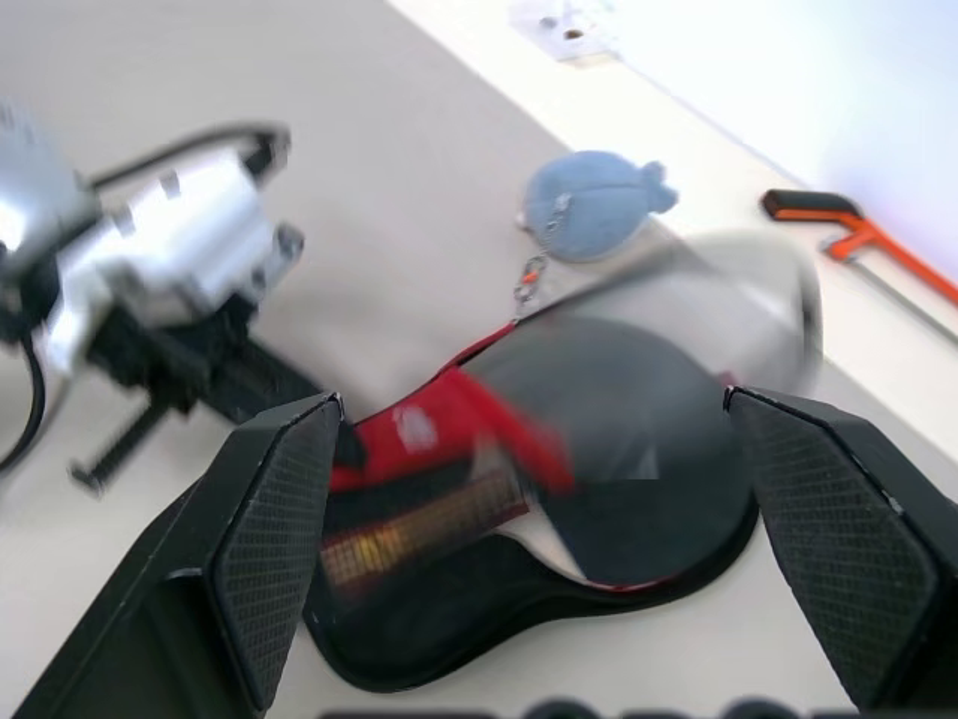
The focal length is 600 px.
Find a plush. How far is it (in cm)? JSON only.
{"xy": [609, 193], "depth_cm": 40.9}
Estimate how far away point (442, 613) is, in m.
0.261
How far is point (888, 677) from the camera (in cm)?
6.5
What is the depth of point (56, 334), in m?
0.186
